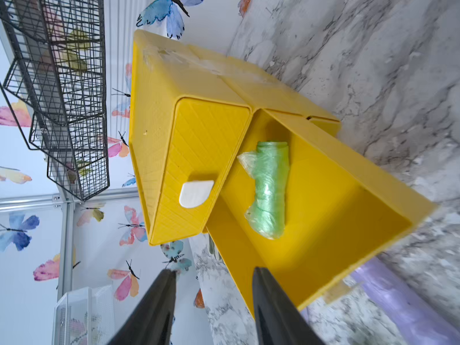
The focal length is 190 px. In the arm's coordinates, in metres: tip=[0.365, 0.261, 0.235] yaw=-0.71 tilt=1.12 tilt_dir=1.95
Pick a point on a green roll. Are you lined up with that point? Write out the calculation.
Green roll: pixel (266, 163)
Where the gripper would land if it went straight down: (402, 219)
Gap right in the image ≈ -0.077 m
Gap up in the image ≈ 0.055 m
Image right, in the arm's axes = (cos(yaw), sin(yaw)) = (cos(-0.71), sin(-0.71)) = (0.758, -0.652)
Image up, in the arm's axes = (-sin(yaw), cos(yaw)) = (0.652, 0.758)
Move = gap right × image right + gap up × image up = -0.077 × (0.758, -0.652) + 0.055 × (0.652, 0.758) = (-0.023, 0.092) m
Goal = tip + move = (0.365, 0.261) + (-0.023, 0.092) = (0.342, 0.353) m
Length of the move = √((-0.023)² + 0.092²) = 0.095 m
Lined up (within 0.02 m)? 0.095 ≥ 0.02, so no
